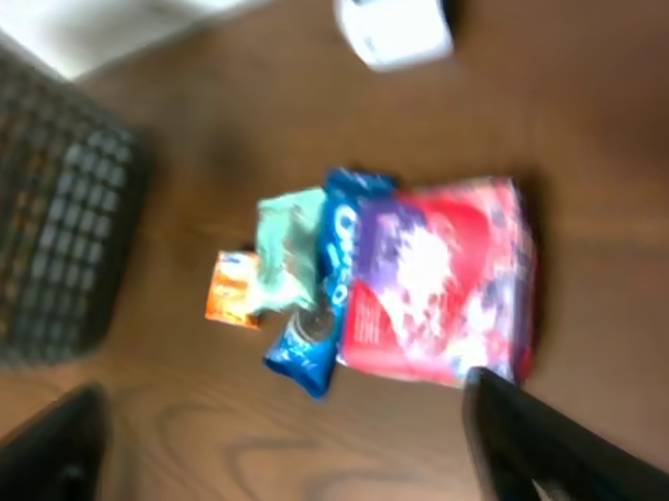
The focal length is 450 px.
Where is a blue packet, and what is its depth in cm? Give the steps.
Location: (300, 356)
Edges: (294, 378), (363, 173)
Size in the image = √((363 - 294)² + (378 - 173)²) = 216 px
Physical size ≈ 18.6 cm
Distance = focal length · physical size / size in the image = 450 · 18.6 / 216 = 38.8 cm
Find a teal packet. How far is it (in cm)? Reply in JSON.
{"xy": [285, 287], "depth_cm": 39.0}
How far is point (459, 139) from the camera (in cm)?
37.2
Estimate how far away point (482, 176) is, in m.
0.35
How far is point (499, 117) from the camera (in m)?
0.35
